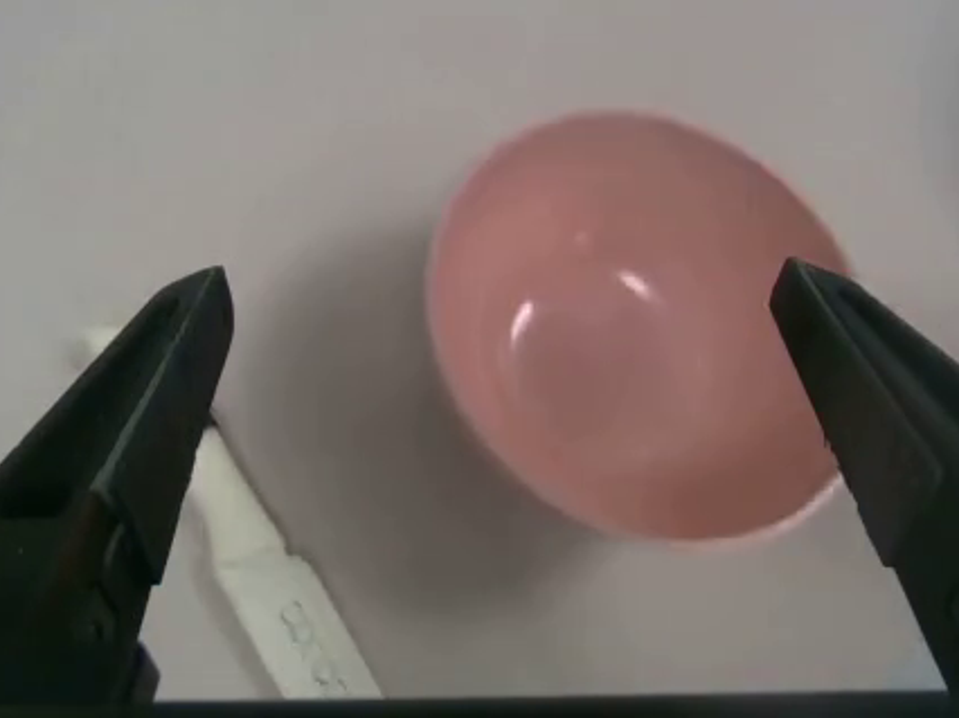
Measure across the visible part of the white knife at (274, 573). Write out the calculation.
True size ≈ 2.5 cm
Edges: (230, 598), (301, 559)
Size in the image = √((301 - 230)² + (598 - 559)²) = 81 px
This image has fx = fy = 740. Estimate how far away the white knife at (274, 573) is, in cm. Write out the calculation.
Distance = focal length × true size / size in the image = 740 × 2.5 / 81 = 22.8 cm
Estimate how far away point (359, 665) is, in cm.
22.3
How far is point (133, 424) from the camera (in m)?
0.09
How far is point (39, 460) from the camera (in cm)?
8.3
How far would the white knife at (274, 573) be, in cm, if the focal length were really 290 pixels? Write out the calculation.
Distance = focal length × true size / size in the image = 290 × 2.5 / 81 = 9.0 cm
